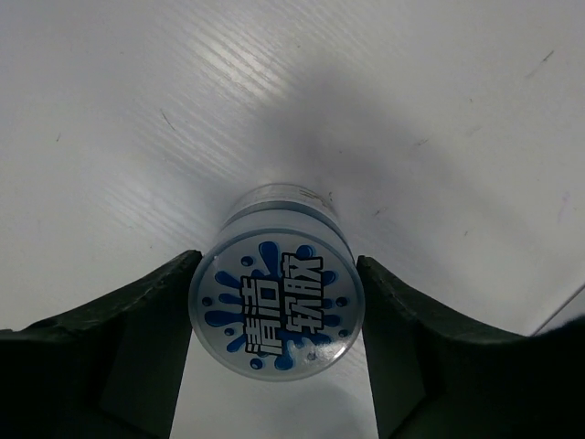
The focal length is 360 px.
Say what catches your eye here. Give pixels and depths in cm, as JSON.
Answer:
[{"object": "blue tub", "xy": [273, 311], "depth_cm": 12.7}]

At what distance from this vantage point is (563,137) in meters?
0.179

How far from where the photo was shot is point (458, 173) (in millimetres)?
184

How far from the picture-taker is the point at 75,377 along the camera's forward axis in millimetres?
64

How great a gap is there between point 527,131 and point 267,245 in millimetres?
149

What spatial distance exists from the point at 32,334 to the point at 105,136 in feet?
0.452

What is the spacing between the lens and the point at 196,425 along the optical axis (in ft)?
0.752

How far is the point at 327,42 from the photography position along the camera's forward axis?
0.166 meters

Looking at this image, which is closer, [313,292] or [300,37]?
[313,292]

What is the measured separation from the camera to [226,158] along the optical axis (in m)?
0.181

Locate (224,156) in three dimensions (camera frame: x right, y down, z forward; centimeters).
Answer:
(-3.4, -3.3, 18.0)

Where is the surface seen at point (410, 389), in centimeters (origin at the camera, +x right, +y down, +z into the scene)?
(2.6, 3.7, 7.9)

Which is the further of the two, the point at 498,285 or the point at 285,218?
the point at 498,285

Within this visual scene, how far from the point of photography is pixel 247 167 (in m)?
0.182

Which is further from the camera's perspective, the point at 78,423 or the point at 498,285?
the point at 498,285

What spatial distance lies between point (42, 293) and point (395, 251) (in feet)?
0.653

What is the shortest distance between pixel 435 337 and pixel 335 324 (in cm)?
6.5

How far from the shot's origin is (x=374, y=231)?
0.633 feet
